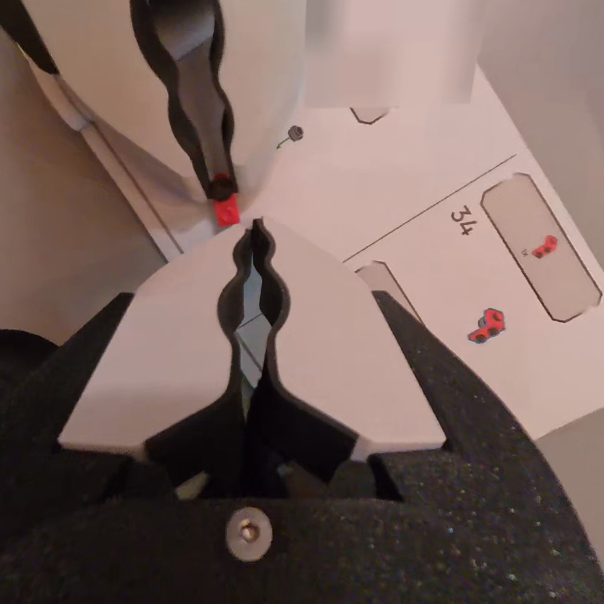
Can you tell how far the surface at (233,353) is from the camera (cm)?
8.0 cm
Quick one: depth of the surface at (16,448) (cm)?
6.1 cm
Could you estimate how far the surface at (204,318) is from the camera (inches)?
3.4 in
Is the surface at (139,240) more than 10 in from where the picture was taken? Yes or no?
No
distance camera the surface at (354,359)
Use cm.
8.1 cm
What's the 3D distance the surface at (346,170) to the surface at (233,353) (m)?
0.089 m
